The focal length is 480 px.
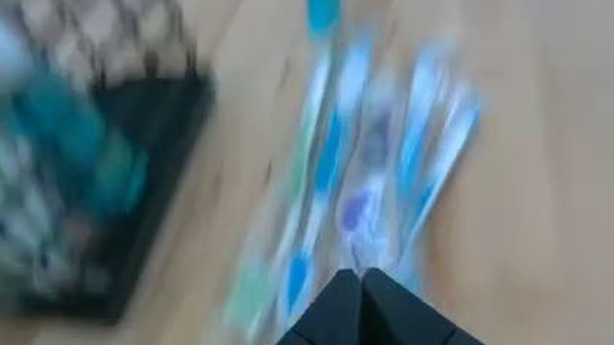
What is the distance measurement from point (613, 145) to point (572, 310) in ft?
0.301

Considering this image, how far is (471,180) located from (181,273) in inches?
5.56

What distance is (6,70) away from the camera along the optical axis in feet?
0.563

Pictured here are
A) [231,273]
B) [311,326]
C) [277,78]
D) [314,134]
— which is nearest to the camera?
[311,326]

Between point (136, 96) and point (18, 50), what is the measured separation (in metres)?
0.096

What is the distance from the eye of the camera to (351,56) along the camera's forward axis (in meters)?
0.272

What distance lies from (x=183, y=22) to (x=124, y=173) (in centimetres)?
16.3

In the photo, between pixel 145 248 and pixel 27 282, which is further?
pixel 145 248

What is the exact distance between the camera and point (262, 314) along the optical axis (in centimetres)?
18.0

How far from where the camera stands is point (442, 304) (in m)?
0.188

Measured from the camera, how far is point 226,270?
0.699 feet

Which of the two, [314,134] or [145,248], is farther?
[314,134]

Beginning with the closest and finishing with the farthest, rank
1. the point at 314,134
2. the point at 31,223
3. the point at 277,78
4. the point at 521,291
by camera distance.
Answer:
1. the point at 31,223
2. the point at 521,291
3. the point at 314,134
4. the point at 277,78

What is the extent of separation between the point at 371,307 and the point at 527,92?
0.212 metres

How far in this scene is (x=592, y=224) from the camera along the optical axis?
200 millimetres

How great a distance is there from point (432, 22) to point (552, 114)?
10.1 cm

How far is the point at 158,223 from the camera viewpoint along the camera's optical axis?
0.231 metres

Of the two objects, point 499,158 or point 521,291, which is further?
point 499,158

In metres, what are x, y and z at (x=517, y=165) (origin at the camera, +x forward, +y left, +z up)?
(0.225, -0.101, 0.003)

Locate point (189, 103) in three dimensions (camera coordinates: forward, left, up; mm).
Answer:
(266, 65, 37)

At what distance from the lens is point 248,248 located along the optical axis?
0.717 feet

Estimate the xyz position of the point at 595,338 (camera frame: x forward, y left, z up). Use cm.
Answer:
(17.0, -10.7, -6.1)

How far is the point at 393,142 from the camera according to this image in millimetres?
228
